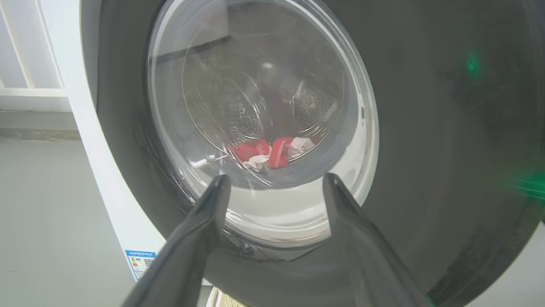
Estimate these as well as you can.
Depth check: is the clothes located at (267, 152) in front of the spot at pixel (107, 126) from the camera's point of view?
No.
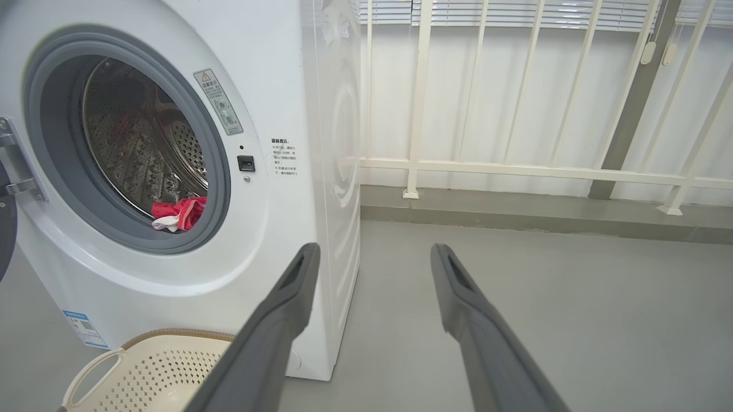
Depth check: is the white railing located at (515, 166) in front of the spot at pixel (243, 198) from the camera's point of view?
No.
